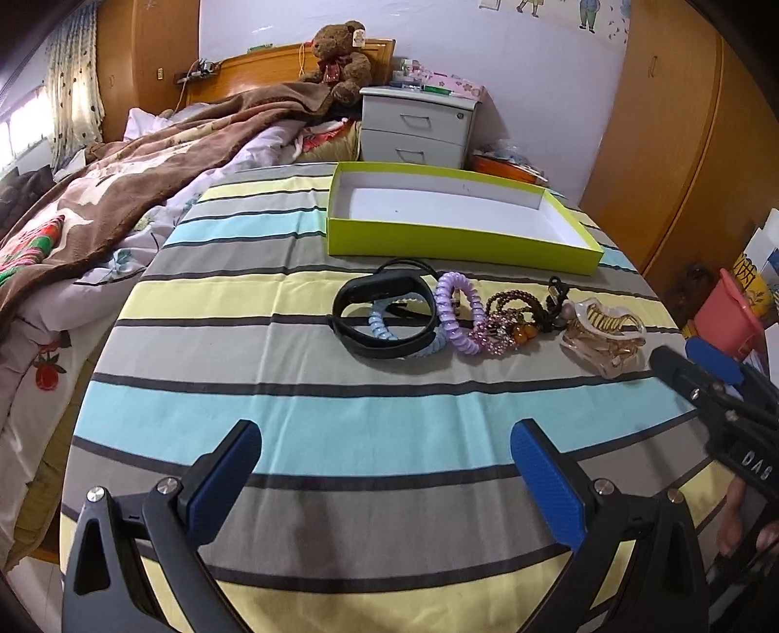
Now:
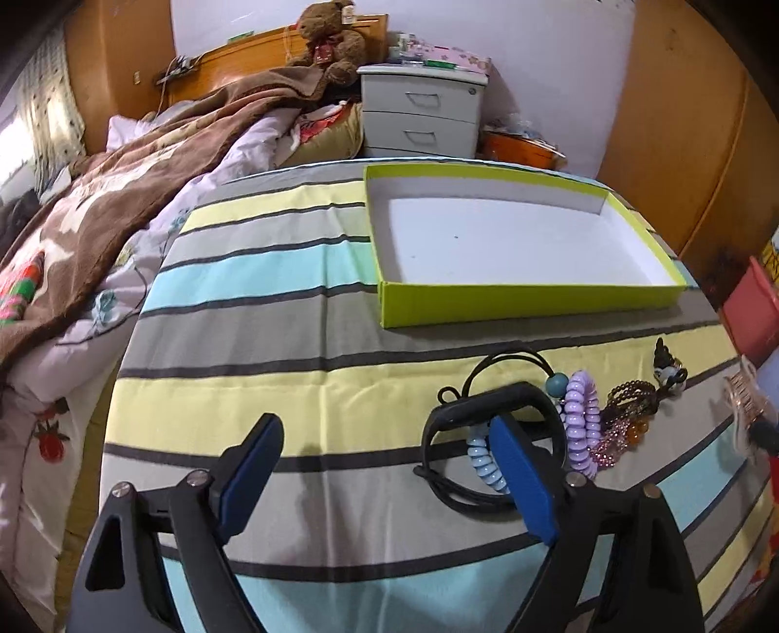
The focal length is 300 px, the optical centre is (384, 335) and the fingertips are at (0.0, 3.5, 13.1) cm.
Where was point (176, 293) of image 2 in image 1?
[191, 235]
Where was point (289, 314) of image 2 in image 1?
[269, 247]
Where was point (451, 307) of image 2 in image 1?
[375, 240]
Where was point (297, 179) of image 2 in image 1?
[291, 173]
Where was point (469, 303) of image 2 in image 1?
[388, 238]
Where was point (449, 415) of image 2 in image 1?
[353, 284]
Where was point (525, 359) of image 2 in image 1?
[417, 266]
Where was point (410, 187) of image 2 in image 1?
[372, 180]
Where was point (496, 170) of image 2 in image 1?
[451, 171]
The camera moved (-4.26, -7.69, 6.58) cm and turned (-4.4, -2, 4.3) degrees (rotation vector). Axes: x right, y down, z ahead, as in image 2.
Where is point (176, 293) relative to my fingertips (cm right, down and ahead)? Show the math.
Match in image 1: (191, 235)
Lens distortion: too large to triangulate
Estimated depth ≈ 18.6 cm
Right of the camera ≈ -15.8 cm
Down from the camera ≈ -3.2 cm
From the fingertips = (right, down, depth) − fingertips = (-15.8, -3.2, 18.6) − (0.0, 3.5, 13.1) = (-15.8, -6.7, 5.5) cm
Between the fingers? no
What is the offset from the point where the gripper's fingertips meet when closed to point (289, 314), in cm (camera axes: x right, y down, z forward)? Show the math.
Match in image 1: (269, 247)
Lens distortion: too large to triangulate
Estimated depth ≈ 17.3 cm
Right of the camera ≈ -5.7 cm
Down from the camera ≈ -1.2 cm
From the fingertips = (right, down, depth) − fingertips = (-5.7, -1.2, 17.3) − (0.0, 3.5, 13.1) = (-5.7, -4.7, 4.2) cm
Between the fingers? no
